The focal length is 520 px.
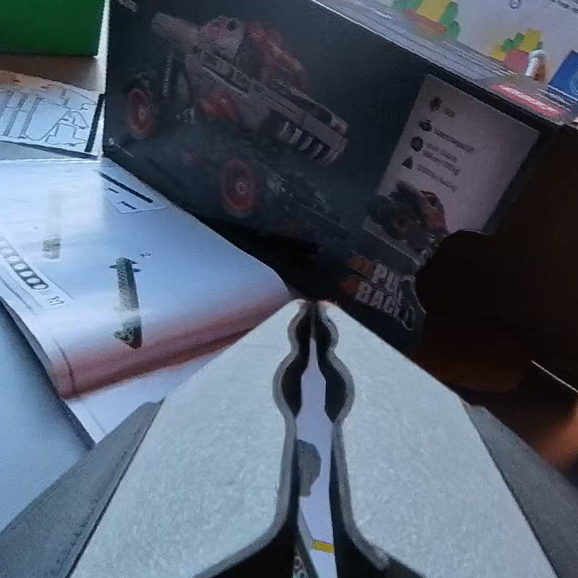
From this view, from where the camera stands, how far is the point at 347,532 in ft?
0.22

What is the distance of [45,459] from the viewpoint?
0.19 m

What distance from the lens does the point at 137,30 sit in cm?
33.1

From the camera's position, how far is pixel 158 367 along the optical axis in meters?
0.24

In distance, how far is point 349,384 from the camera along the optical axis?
99 millimetres

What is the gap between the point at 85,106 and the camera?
0.44 meters

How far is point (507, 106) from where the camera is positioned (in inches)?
8.81

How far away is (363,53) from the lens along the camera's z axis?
254 millimetres

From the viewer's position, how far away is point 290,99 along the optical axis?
0.28m
